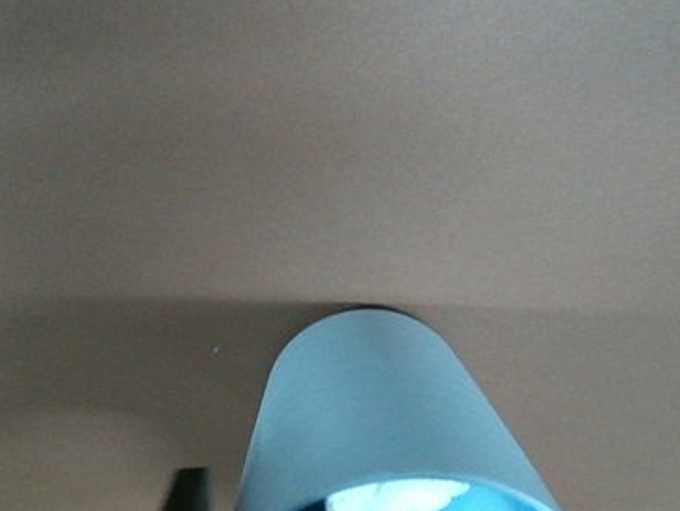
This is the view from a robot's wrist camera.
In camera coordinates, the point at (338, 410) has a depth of 15 cm.
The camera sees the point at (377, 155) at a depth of 19 cm.
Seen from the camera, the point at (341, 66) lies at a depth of 18 cm.
